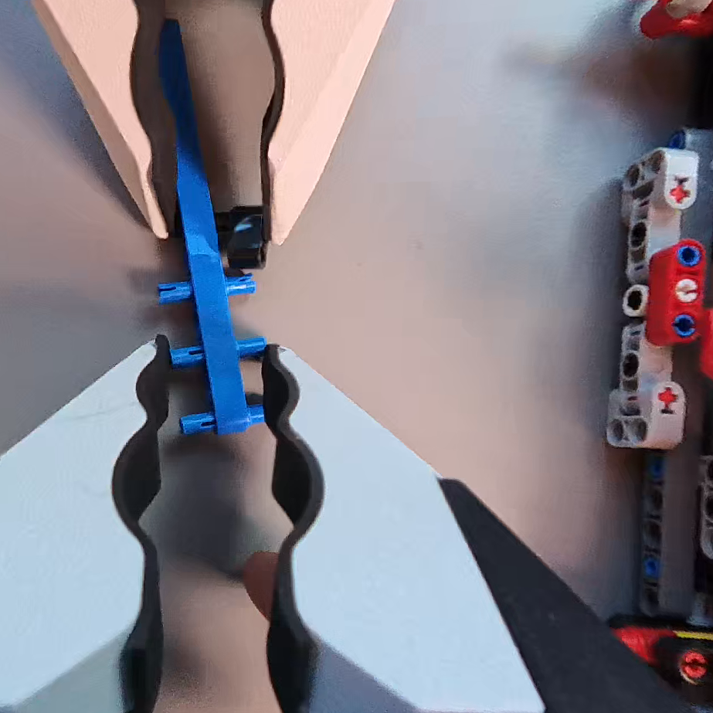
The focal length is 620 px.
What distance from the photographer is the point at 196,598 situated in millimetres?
143

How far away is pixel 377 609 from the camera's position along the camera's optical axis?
7.3 centimetres

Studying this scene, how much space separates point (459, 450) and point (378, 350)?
0.03 meters

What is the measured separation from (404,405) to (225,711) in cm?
8.8

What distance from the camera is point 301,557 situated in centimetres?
7.9

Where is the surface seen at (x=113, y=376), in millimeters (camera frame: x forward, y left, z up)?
(110, 46, -4)

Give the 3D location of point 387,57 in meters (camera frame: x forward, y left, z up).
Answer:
(0.174, -0.005, 0.076)

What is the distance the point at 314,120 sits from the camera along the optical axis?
0.13 metres

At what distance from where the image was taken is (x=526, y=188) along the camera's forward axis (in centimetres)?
17.8

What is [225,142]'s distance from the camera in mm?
160

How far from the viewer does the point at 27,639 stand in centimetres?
6.1

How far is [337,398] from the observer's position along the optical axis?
0.11 meters

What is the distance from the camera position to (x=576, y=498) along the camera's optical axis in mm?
171

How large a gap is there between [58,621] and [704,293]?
0.17 m

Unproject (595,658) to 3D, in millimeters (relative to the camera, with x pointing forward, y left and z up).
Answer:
(73, -25, -34)
